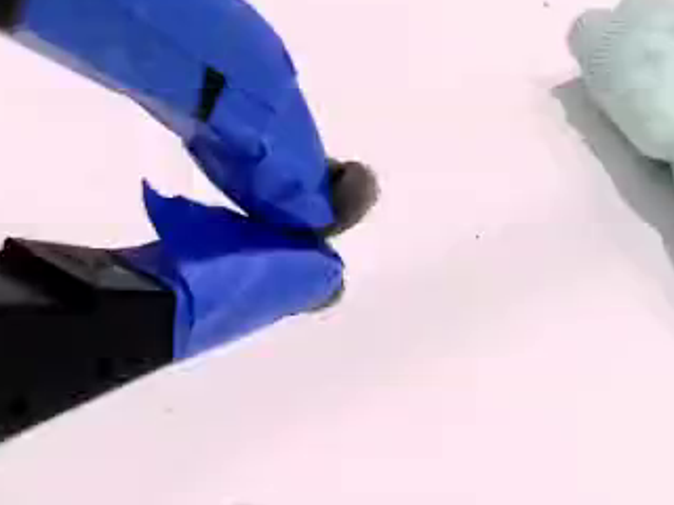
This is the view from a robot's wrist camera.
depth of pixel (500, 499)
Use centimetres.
Around 13.9 cm
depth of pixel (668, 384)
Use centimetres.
Around 15.5 cm
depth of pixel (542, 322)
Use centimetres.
Around 17.4 cm
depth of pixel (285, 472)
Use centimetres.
Around 15.1 cm
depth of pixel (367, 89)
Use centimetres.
Around 27.8 cm
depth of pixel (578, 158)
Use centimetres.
Around 22.6 cm
